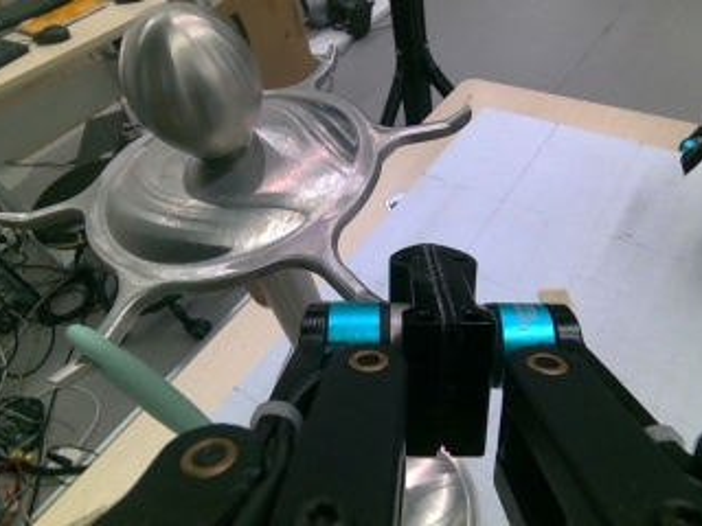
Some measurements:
Input: Judging from the image, how far is the spot at pixel column 112, row 128 from the spot at pixel column 595, row 505? Report lengths in inches.
Output: 98.0 inches
Input: Looking at this photo, would you say the spot at pixel column 595, row 505 is nearer to the camera than the spot at pixel column 279, row 283? Yes or no?
Output: yes
Input: Depth check: which is nearer the camera, the spot at pixel column 628, row 204 or the spot at pixel column 112, row 128?
Output: the spot at pixel column 628, row 204
Input: What depth does the camera see the spot at pixel column 75, row 283 at? Report lengths in inches.
Output: 63.7 inches
